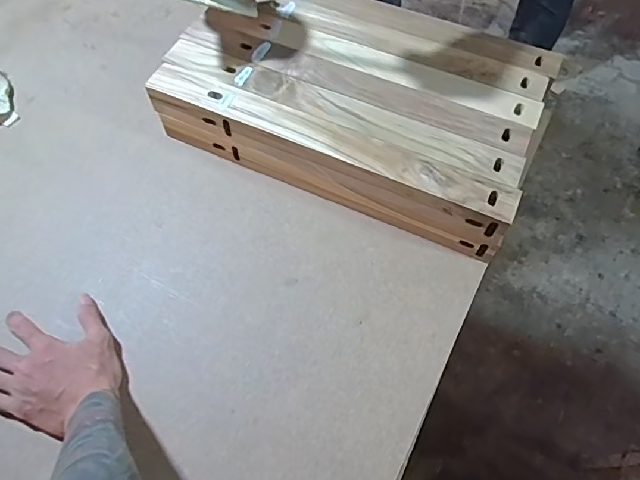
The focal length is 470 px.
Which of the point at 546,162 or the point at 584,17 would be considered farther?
the point at 584,17

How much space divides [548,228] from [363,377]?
137.8 cm

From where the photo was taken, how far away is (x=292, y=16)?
0.63 m

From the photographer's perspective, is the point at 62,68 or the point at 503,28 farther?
the point at 503,28

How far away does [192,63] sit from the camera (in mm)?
587

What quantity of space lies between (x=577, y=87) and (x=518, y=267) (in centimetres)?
92.4

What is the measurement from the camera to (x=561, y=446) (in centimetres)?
131.2

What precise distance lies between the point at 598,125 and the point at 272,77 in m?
1.74

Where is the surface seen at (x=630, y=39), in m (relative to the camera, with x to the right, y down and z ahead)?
(1.394, -0.900, 2.123)

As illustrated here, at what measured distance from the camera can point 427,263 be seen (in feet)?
1.84

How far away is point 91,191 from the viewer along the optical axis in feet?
1.96

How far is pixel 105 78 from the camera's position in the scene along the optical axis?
69.2 cm

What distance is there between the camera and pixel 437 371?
501 millimetres

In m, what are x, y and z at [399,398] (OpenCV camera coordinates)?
(0.082, 0.163, 0.486)

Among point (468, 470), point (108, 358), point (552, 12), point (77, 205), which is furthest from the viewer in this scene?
point (552, 12)

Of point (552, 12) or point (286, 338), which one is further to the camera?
point (552, 12)

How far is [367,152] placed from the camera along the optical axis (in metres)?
0.52

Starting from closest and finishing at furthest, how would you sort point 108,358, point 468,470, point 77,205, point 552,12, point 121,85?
1. point 108,358
2. point 77,205
3. point 121,85
4. point 468,470
5. point 552,12

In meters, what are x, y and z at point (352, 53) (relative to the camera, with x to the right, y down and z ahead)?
(0.041, -0.238, 0.601)

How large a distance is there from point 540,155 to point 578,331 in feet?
2.23

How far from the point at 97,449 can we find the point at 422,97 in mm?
484

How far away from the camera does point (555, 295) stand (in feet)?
4.98

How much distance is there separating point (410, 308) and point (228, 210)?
25.1cm
